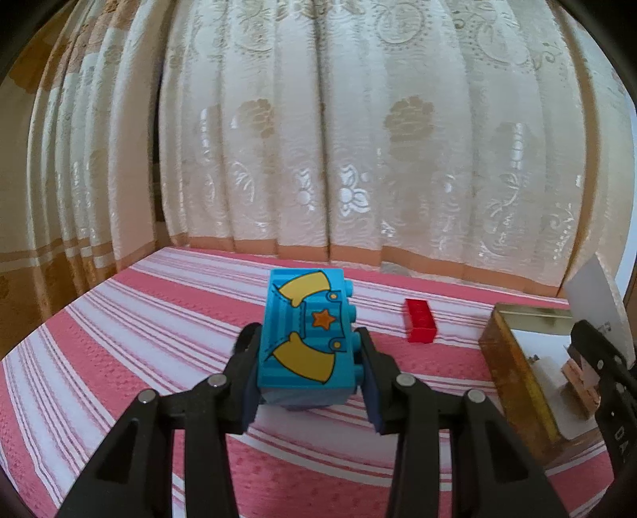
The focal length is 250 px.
**Question:** Determine the distance from the spot at pixel (323, 226) to the red brick at (419, 321). [cm] Digits only.
**Answer:** 22.6

**Question:** Give the pixel coordinates of the tray.
**Answer:** (513, 359)

**Question:** Range to the spot at pixel (269, 83), in cm? Digits only.
**Answer:** 31.9

**Question:** Locate a blue toy brick with one point.
**Answer:** (306, 331)

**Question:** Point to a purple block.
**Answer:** not in the image

